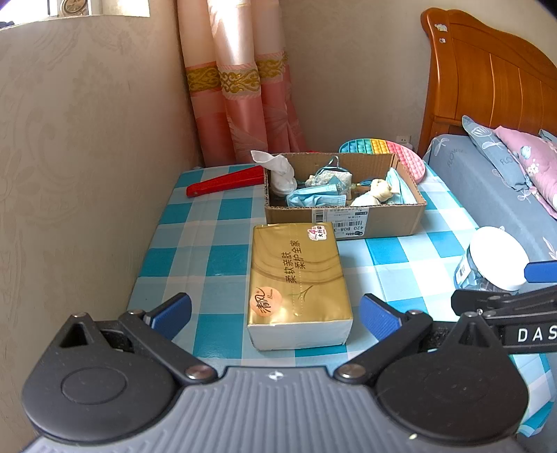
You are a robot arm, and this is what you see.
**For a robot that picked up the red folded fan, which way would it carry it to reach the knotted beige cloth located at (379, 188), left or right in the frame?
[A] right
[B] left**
A

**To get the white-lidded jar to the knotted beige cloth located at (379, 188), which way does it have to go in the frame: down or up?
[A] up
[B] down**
A

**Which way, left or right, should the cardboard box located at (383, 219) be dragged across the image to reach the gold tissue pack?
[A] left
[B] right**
A

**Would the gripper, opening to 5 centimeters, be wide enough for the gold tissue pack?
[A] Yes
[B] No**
B

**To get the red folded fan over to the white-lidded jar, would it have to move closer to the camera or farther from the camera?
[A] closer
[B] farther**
A

